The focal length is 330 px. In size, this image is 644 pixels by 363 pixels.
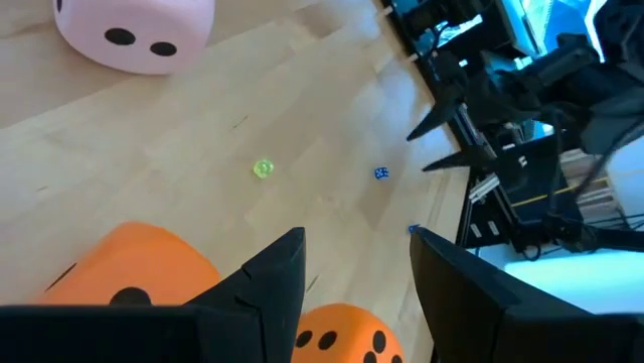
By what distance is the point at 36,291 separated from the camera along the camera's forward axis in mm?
171

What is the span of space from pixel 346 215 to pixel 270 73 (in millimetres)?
184

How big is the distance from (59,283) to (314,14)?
0.459 m

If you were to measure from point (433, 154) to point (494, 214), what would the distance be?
1.577ft

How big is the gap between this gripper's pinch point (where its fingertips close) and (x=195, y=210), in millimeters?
170

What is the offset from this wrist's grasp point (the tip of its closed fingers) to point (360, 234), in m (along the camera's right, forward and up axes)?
(0.033, 0.286, -0.040)

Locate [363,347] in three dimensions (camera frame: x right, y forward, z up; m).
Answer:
(0.031, 0.261, -0.130)

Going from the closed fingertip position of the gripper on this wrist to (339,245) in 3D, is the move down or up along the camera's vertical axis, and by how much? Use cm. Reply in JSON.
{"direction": "down", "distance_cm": 4.6}

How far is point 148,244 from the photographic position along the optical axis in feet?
0.517

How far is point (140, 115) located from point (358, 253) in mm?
261

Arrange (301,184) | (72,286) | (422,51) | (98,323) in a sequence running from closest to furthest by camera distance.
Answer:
(98,323) → (72,286) → (301,184) → (422,51)

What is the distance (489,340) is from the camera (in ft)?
0.205

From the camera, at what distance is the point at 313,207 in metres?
0.345

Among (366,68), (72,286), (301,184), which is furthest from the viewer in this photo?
(366,68)

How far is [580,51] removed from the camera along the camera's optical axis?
1.073 feet

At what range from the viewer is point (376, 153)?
1.622 feet

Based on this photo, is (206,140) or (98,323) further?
(206,140)

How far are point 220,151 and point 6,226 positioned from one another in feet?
0.456

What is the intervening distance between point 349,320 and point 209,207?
0.493ft

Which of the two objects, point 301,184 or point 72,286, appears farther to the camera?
point 301,184

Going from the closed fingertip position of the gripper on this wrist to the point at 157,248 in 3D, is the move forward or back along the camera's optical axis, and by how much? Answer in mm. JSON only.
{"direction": "forward", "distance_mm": 49}

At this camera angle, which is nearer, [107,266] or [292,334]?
[292,334]

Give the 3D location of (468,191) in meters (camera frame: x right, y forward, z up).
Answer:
(0.371, 0.841, -0.014)

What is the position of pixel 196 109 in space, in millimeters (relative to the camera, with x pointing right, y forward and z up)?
(-105, 266, 62)

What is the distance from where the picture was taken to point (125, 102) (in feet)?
0.742

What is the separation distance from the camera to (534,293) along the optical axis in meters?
0.064

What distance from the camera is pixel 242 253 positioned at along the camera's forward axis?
0.853ft
